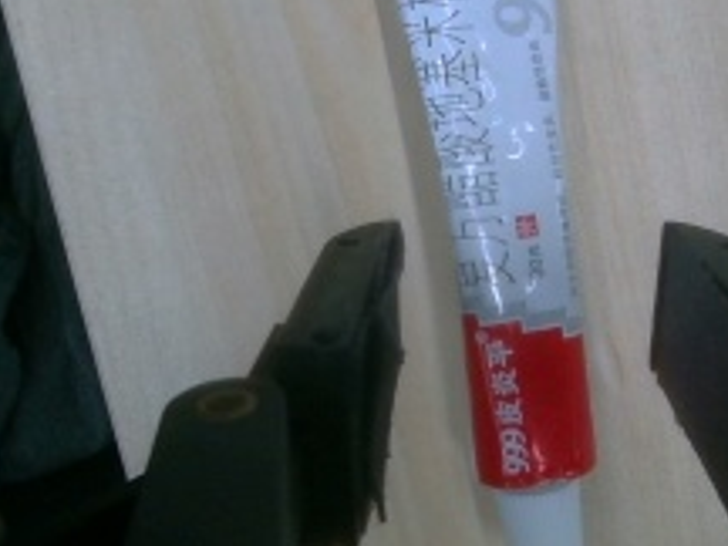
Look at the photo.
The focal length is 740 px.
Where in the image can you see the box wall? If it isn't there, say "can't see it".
can't see it
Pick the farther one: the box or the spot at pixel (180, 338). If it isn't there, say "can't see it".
can't see it
Point to a tube. If it isn't there, say "can't see it".
(507, 163)
